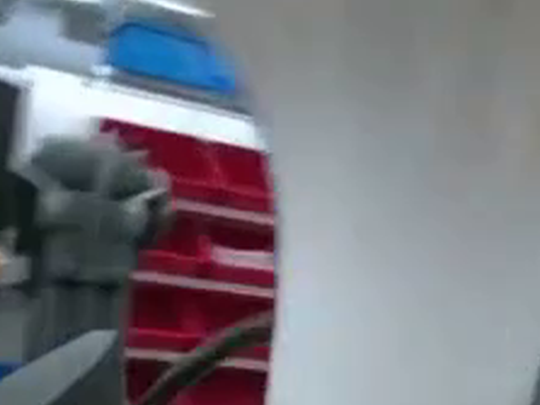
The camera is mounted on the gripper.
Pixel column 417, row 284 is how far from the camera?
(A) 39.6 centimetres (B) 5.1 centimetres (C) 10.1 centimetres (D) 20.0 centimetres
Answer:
C
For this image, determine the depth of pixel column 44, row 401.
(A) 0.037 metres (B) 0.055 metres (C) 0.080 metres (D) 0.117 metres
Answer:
C
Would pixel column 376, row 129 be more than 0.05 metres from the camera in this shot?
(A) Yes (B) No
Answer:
A
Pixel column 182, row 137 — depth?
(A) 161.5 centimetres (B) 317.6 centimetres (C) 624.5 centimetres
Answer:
B
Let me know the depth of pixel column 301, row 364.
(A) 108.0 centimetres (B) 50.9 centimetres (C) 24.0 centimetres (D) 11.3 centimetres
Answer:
D
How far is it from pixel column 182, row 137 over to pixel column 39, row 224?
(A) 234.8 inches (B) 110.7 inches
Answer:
B
